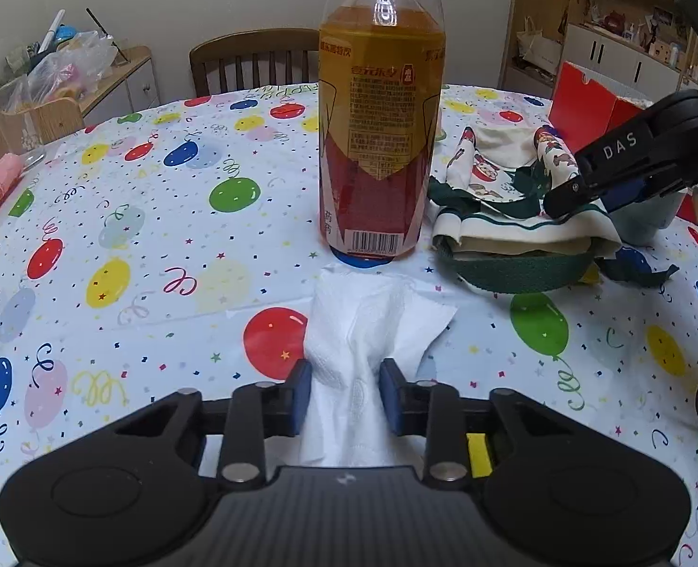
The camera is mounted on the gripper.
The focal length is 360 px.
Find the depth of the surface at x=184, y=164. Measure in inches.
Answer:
The depth is 12 inches.
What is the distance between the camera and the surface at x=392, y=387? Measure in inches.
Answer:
Around 4 inches.
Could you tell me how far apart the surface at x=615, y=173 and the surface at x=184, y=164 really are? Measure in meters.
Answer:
Around 0.35 meters.
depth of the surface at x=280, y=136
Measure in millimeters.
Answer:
352 millimeters from the camera.
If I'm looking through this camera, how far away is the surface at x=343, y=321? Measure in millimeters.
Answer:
It's 159 millimeters away.
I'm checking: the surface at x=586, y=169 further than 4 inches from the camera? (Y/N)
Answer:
Y.
